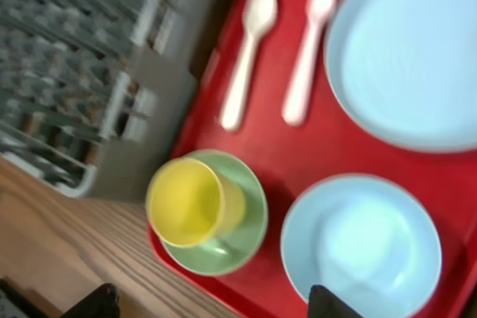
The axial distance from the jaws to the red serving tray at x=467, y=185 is 188 mm.
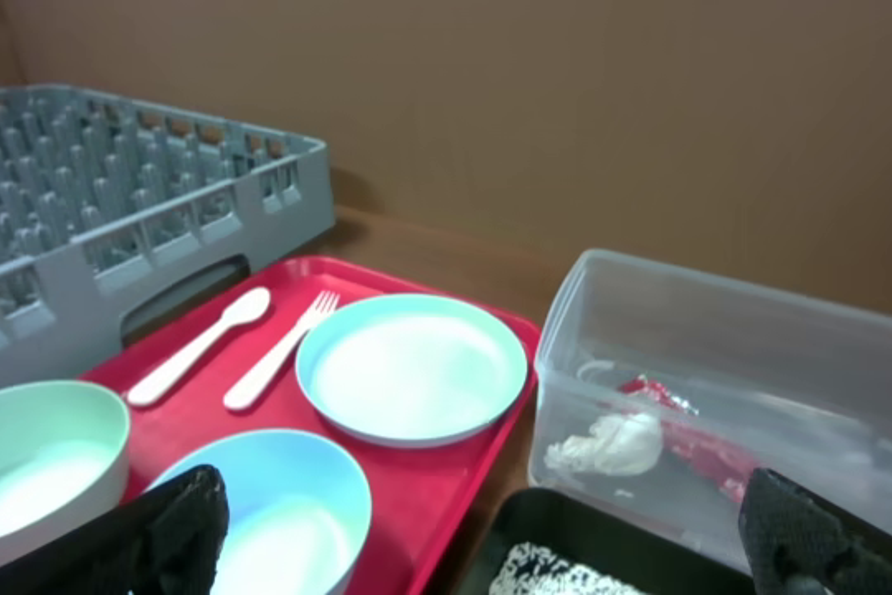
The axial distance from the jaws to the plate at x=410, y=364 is 314 mm.
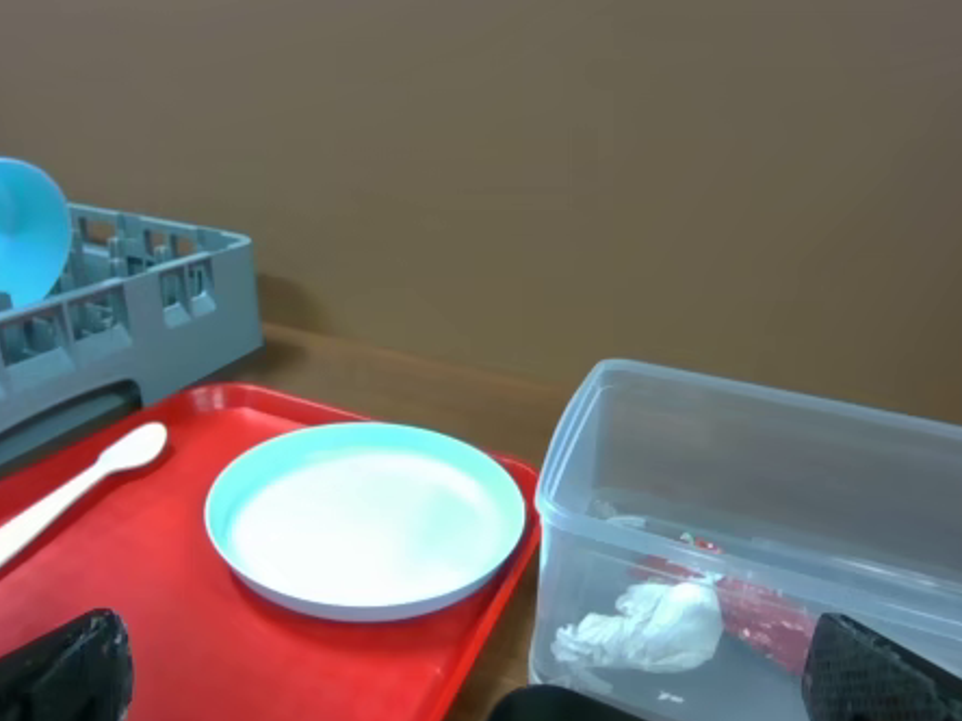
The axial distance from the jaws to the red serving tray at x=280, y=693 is 150 mm.
